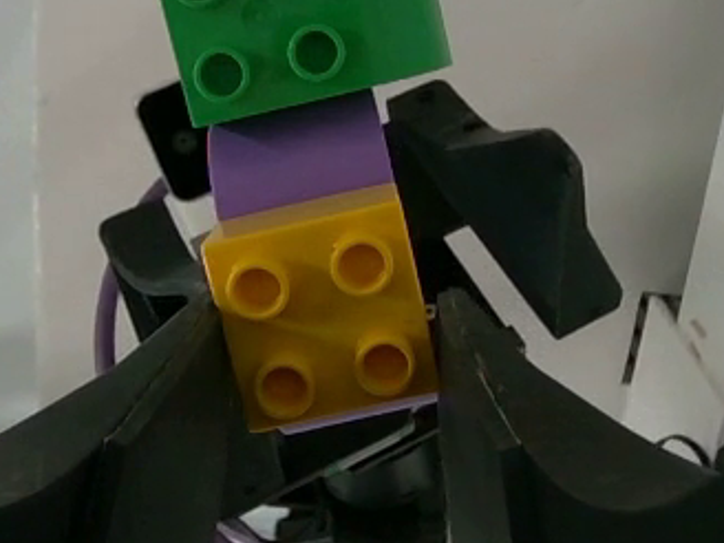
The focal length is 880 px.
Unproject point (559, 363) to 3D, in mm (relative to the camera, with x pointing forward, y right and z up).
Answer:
(814, 182, -83)

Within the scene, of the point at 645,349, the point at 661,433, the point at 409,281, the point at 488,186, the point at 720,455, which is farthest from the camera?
the point at 645,349

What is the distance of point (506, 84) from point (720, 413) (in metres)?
0.297

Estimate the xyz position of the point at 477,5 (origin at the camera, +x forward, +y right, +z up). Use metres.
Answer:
(0.677, 0.092, 0.211)

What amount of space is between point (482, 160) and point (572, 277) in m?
0.036

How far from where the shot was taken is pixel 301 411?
0.137 metres

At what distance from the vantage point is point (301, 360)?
0.446 ft

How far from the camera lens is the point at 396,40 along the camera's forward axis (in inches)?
5.50

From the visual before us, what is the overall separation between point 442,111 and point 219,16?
0.459ft

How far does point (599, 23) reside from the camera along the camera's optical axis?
0.683m

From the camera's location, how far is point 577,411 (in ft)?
0.300

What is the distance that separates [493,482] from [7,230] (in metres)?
0.793

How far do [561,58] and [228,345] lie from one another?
61.9 centimetres

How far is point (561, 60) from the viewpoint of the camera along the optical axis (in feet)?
2.281

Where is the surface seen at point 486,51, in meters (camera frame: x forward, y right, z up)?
(0.692, 0.101, 0.178)

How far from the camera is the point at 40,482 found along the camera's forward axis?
0.235 feet

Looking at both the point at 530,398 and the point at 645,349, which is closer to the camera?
the point at 530,398

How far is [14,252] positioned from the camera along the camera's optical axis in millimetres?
803

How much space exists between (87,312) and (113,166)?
0.137m

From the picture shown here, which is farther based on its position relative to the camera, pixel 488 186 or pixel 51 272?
pixel 51 272

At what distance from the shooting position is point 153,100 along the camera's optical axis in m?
0.314

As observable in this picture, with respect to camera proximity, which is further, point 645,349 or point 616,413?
point 616,413

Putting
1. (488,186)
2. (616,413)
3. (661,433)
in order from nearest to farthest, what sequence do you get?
(488,186), (661,433), (616,413)
